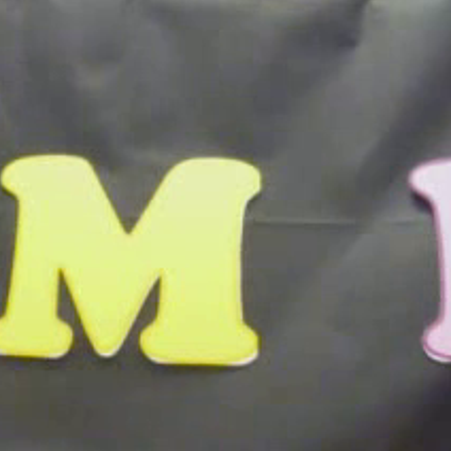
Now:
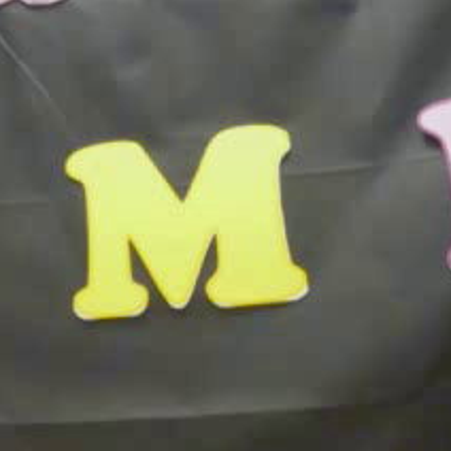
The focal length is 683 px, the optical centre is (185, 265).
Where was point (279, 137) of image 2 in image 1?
[249, 175]
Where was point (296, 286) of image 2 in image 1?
[244, 348]
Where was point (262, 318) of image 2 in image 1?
[200, 380]
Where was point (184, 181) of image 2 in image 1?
[132, 211]
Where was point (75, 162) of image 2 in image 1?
[13, 172]
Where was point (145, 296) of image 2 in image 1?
[69, 337]
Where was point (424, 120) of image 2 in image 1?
[416, 178]
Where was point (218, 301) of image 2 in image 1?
[151, 354]
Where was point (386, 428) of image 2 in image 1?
out of view
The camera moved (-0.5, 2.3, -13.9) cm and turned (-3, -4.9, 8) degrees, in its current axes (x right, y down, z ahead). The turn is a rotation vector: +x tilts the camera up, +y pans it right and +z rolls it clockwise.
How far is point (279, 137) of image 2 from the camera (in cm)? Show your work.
Same point in image 1: (249, 175)
Lens distortion: too large to triangulate
Depth by eye ≈ 102.1 cm
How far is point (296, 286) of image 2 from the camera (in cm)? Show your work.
Same point in image 1: (244, 348)
Lens distortion: too large to triangulate
Depth by eye ≈ 99.2 cm
